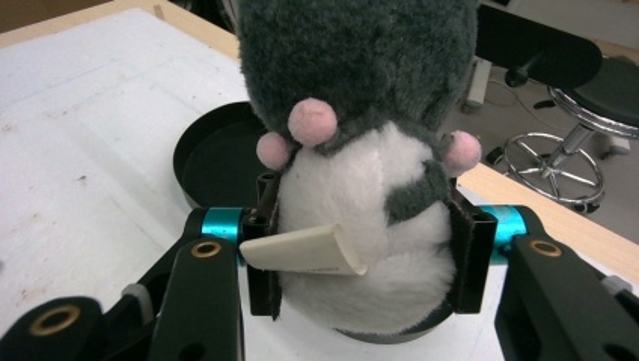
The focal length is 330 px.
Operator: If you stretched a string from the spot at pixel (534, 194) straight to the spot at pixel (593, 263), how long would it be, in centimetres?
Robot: 9.3 cm
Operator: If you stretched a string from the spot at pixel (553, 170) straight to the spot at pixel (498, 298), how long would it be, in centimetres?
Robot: 105.8 cm
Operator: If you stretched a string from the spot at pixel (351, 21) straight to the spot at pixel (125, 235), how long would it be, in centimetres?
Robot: 29.2 cm
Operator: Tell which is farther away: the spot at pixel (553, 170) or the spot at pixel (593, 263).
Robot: the spot at pixel (553, 170)
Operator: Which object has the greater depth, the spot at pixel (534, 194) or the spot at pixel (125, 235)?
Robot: the spot at pixel (534, 194)
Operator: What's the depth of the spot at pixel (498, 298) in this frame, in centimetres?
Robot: 26.9 cm
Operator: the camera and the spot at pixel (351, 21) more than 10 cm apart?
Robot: no
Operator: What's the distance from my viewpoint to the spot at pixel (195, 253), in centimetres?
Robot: 6.7 cm
